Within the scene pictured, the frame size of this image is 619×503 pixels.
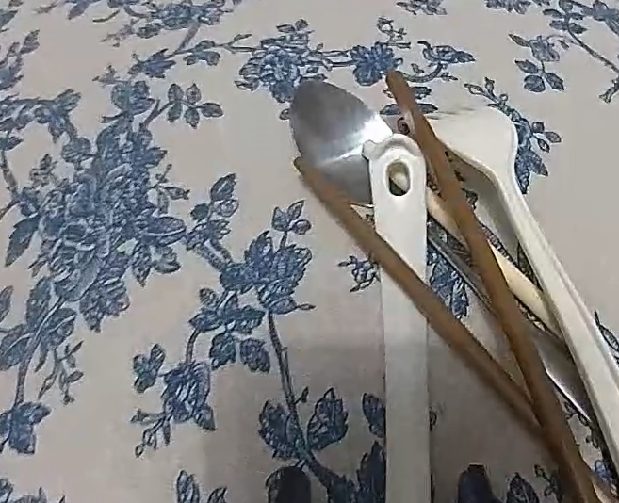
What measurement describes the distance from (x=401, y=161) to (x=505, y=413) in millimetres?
74

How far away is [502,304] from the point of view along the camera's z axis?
0.468ft

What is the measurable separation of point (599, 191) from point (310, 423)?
0.115 m

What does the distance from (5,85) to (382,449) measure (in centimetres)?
22.3

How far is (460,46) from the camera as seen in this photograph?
0.209 metres

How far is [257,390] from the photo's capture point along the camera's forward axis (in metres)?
0.143

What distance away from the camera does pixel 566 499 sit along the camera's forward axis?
120mm

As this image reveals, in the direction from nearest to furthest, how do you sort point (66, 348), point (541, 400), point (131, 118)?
point (541, 400), point (66, 348), point (131, 118)

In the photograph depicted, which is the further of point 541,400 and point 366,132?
point 366,132

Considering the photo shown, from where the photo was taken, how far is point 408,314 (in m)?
0.148

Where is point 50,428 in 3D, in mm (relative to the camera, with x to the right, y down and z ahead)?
(-73, 45, 143)

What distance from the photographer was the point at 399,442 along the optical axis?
5.11 inches

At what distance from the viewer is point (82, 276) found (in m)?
0.168

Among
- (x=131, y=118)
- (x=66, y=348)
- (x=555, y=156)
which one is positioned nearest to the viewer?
(x=66, y=348)

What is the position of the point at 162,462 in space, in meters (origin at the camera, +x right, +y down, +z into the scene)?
(-0.038, 0.051, 0.135)

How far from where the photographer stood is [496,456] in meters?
0.128

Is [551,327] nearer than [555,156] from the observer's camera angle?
Yes

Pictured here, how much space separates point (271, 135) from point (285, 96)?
20 mm

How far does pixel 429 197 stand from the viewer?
16.2 centimetres

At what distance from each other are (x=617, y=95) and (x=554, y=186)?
0.196ft

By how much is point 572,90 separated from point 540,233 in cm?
8.0

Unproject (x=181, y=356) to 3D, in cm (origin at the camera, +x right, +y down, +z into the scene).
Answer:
(-3.4, 2.7, 15.0)
